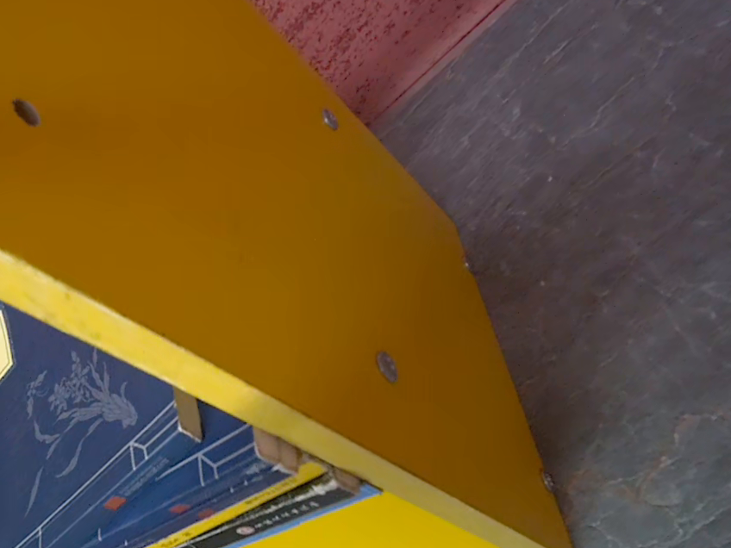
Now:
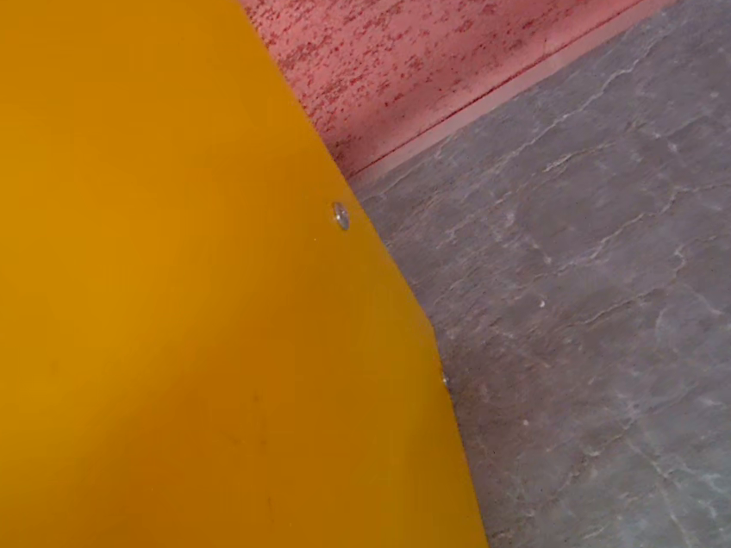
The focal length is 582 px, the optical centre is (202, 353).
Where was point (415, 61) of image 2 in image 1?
out of view
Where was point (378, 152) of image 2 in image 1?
[398, 89]
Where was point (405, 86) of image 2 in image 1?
[410, 22]
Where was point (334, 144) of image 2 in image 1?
[354, 89]
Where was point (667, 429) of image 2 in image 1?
[667, 255]
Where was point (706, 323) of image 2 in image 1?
[697, 155]
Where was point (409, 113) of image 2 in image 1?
[420, 46]
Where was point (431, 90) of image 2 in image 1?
[436, 21]
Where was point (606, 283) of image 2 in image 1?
[605, 146]
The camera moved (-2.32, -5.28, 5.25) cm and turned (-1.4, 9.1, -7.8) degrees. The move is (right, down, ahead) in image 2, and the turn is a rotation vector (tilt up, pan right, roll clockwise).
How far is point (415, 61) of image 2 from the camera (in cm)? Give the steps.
In image 1: out of view, so can't triangulate
Estimated depth ~ 38.4 cm
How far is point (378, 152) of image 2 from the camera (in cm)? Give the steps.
In image 1: (398, 89)
Lens distortion: small, but non-square pixels can throw off triangulation
Estimated depth ~ 43.4 cm
